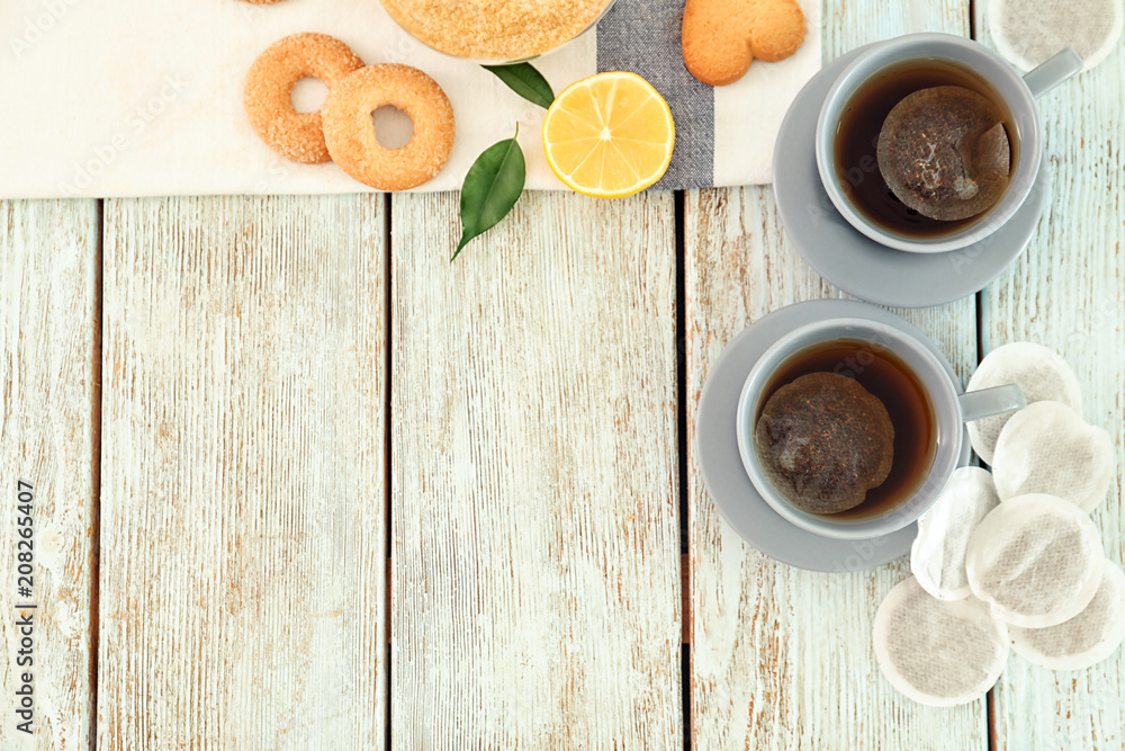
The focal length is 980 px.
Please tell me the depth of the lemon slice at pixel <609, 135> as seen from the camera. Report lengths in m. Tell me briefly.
It's about 0.498 m away.
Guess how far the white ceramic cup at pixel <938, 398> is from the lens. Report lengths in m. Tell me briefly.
The white ceramic cup at pixel <938, 398> sits about 0.431 m away.
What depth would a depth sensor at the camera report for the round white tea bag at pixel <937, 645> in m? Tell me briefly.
About 0.518 m from the camera.
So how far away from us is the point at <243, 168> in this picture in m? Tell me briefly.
Close to 0.528 m.
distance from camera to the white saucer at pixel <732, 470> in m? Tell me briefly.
About 0.493 m from the camera.
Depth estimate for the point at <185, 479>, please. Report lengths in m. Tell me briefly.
It's roughly 0.538 m from the lens.
